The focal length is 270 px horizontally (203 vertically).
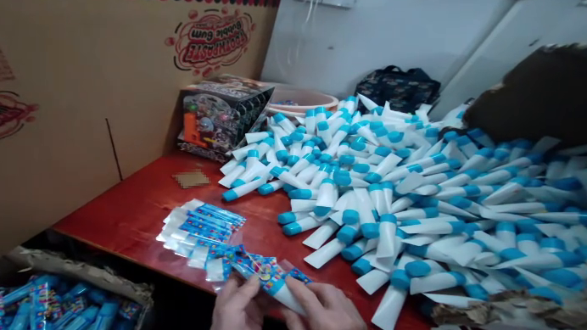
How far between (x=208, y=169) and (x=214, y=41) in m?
0.38

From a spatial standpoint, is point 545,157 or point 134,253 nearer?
point 134,253

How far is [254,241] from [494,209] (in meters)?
0.48

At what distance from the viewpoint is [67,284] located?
449mm

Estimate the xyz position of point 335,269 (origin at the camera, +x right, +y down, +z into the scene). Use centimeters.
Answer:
(6.8, 23.7, 45.2)

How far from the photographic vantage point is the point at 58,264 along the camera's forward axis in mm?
393

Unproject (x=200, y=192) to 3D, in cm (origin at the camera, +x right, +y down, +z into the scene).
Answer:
(-19.9, 7.7, 53.8)

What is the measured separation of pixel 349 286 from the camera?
43.5 centimetres

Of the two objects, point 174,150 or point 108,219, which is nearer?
point 108,219

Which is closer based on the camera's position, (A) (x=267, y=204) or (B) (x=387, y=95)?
(A) (x=267, y=204)

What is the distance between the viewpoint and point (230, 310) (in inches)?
10.25

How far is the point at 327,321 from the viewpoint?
0.26 m

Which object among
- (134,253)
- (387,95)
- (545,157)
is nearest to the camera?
(134,253)

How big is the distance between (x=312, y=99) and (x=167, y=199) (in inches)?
28.09

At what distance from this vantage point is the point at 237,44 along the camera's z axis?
733mm

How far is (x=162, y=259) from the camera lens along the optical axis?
1.251 feet

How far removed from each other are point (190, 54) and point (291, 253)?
21.78 inches

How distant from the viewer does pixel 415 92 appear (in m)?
0.88

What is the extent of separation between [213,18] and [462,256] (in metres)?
0.75

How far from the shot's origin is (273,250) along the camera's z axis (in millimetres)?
460

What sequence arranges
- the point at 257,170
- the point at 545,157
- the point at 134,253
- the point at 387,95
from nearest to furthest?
1. the point at 134,253
2. the point at 257,170
3. the point at 545,157
4. the point at 387,95

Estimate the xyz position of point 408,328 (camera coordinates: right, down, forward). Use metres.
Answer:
(0.165, 0.318, 0.396)

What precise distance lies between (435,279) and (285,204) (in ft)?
0.97
